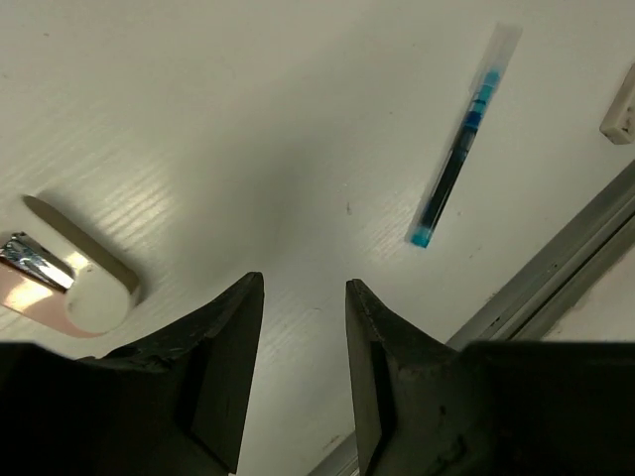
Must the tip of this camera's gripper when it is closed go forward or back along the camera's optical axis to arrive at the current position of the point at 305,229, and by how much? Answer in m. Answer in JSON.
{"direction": "forward", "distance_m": 0.062}

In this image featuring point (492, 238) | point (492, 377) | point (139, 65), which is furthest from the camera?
point (492, 238)

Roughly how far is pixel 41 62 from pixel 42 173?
0.05 metres

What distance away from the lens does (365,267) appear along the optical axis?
0.738ft

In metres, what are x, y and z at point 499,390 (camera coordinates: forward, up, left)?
(0.033, -0.013, -0.016)

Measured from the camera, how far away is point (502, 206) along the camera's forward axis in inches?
9.76

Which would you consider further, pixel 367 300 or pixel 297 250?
pixel 297 250

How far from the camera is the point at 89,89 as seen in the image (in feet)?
0.57

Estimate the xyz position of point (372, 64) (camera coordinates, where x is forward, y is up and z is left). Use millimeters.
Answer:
(212, 97, -30)

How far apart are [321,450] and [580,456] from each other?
230 millimetres

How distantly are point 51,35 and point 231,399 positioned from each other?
175 mm

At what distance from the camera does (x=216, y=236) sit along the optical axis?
19.9 cm

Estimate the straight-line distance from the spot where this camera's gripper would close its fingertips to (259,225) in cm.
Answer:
6.5

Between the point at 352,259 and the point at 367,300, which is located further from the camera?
the point at 352,259

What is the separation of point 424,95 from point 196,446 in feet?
0.69

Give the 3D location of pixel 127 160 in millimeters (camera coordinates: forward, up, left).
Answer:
(183, 38, 90)

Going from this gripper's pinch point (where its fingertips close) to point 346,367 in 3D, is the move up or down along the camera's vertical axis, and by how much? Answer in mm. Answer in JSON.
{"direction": "down", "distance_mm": 58}

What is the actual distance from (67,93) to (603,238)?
343 millimetres

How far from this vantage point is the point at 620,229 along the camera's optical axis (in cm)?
28.3

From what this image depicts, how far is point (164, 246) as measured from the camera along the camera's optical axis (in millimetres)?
192

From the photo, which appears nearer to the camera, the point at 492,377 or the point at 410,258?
the point at 492,377

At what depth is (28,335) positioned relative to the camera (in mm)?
179

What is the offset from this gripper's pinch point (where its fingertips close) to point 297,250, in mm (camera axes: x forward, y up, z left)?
(63, 12, 5)

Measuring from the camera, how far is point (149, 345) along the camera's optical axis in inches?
3.12

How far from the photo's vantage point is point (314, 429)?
0.748 ft

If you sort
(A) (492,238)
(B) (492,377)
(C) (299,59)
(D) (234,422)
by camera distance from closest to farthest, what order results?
1. (B) (492,377)
2. (D) (234,422)
3. (C) (299,59)
4. (A) (492,238)
